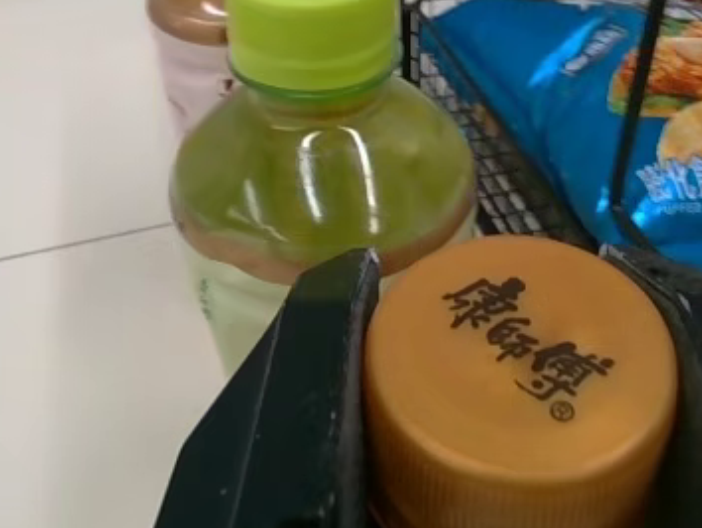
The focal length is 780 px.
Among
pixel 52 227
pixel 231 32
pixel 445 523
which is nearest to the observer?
pixel 445 523

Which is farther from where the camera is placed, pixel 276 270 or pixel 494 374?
pixel 276 270

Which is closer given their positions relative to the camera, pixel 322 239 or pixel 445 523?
pixel 445 523

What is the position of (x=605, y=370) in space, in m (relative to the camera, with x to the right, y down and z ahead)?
(0.024, 0.010, 0.071)

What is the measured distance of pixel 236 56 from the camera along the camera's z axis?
136mm

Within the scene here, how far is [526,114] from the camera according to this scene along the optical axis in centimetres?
25.9

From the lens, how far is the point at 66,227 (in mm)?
321

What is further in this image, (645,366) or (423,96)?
(423,96)

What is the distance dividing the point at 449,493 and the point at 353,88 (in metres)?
0.083

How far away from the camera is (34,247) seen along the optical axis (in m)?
0.313

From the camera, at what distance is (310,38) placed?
0.414 ft

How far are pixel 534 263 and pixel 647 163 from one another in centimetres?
13.2

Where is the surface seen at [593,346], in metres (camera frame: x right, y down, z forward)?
(0.023, 0.008, 0.073)

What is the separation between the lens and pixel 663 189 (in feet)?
0.637

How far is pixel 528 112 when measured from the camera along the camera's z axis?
0.848 ft

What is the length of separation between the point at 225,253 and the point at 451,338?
7.8 centimetres

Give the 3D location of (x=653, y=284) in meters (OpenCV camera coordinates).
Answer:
(0.032, 0.002, 0.081)

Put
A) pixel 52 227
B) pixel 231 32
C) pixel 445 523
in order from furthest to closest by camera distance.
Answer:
pixel 52 227
pixel 231 32
pixel 445 523

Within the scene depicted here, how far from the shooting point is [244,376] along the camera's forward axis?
71mm

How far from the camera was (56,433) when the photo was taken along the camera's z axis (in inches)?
9.87

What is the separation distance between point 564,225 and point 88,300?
170mm

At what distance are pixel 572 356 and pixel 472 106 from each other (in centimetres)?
22.9
